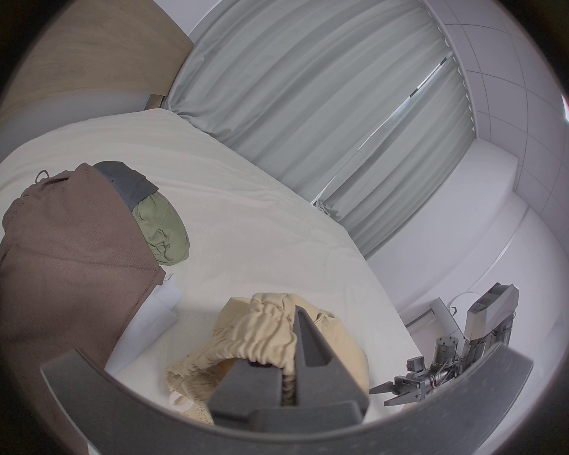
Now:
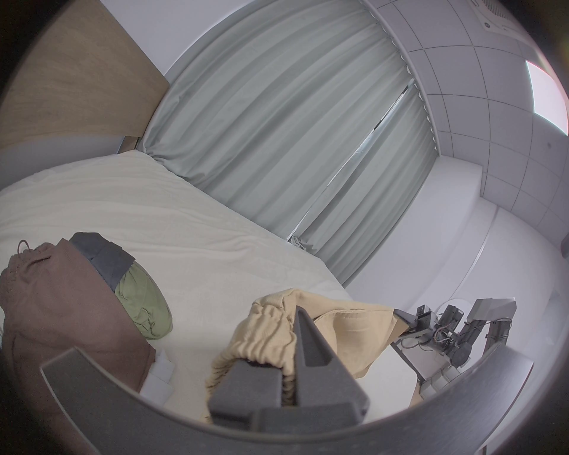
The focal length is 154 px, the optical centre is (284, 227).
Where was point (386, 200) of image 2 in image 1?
[417, 174]
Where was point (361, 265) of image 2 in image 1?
[384, 240]
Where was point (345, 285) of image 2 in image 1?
[366, 257]
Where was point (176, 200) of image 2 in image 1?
[202, 151]
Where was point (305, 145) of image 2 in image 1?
[337, 104]
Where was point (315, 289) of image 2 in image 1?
[337, 251]
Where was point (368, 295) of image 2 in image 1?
[387, 272]
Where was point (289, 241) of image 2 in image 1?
[314, 204]
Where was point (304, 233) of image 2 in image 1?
[330, 198]
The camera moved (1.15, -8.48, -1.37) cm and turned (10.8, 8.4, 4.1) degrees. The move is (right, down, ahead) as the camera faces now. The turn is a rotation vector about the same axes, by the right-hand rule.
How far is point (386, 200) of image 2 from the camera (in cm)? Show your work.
In image 1: (417, 174)
Lens distortion: too large to triangulate
Depth by eye ≈ 165.7 cm
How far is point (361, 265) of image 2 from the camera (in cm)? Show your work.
In image 1: (384, 240)
Lens distortion: too large to triangulate
Depth by eye ≈ 211.5 cm
